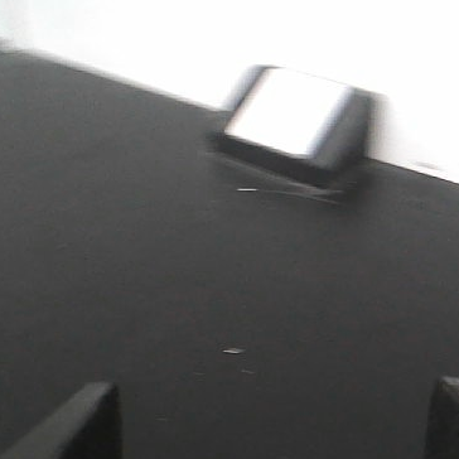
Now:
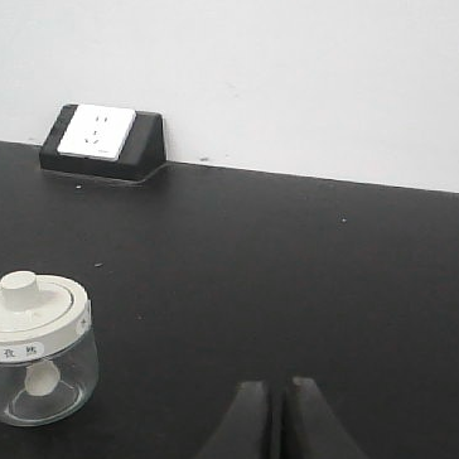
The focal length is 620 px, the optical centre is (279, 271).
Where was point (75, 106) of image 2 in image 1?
[268, 69]
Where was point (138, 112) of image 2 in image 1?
[346, 92]
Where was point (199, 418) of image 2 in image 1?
out of view
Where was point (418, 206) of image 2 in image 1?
out of view
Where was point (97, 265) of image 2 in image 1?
[240, 350]
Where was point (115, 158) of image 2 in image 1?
[304, 155]
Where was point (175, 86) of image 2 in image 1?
[408, 58]
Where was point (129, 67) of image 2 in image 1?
[346, 23]
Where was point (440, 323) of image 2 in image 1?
out of view
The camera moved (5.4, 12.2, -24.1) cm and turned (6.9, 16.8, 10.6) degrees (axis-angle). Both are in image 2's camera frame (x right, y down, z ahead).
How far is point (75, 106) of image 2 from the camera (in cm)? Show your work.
Same point in image 1: (268, 69)
Lens distortion: small
With the camera's turn undone = (268, 69) rotated by (-6.9, -16.8, -10.6) degrees = (52, 163)
Shift in y = 163 - 106 = 57 px
Pixels from centre = 163 - 271 = -108 px
Depth = (focal length * move down - pixels from centre * move ahead) / shift = (620 * 12.2 - (-108) * (-24.1)) / 57 = (7564 - 2602.8) / 57 = 4961.2 / 57 = 87.0 cm
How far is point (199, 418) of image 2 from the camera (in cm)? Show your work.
Same point in image 1: out of view, so can't triangulate
Depth by eye ≈ 43.9 cm
